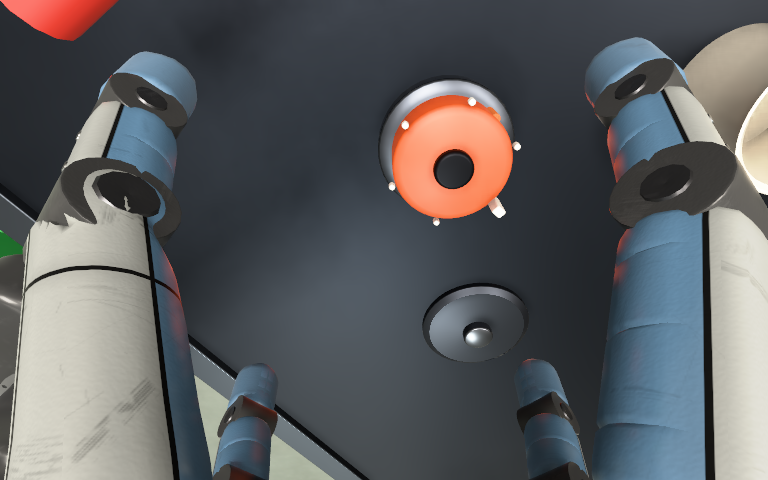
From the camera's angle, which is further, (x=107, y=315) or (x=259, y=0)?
(x=259, y=0)

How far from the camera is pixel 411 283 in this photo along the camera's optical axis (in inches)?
17.28

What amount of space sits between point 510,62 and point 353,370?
405mm

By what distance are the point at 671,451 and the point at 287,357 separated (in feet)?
1.663

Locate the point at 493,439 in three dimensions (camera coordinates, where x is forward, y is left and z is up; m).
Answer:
(0.605, -0.172, -0.313)

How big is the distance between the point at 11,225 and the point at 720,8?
65.8cm

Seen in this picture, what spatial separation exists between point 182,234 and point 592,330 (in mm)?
490

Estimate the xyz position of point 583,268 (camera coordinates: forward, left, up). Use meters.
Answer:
(0.428, -0.221, -0.032)

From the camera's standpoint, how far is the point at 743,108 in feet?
0.863

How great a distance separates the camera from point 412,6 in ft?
0.968

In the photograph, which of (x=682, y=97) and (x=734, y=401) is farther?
(x=682, y=97)

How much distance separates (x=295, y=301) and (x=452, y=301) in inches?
7.18

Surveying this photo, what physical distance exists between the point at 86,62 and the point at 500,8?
0.335 metres

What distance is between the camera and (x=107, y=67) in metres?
0.317

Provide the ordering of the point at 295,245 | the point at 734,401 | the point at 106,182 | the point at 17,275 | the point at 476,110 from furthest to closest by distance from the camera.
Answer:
the point at 17,275 → the point at 295,245 → the point at 476,110 → the point at 106,182 → the point at 734,401

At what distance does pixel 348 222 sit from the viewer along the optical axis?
0.396 metres

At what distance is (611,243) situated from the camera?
0.411 metres

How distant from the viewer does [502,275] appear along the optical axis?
0.433m

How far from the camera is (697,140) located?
0.063m

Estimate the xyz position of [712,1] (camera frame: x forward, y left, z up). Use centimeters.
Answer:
(29.4, -25.0, 18.2)

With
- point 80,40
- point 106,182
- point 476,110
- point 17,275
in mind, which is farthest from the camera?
point 17,275

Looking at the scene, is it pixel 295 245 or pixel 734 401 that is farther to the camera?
pixel 295 245

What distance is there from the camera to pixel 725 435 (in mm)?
38
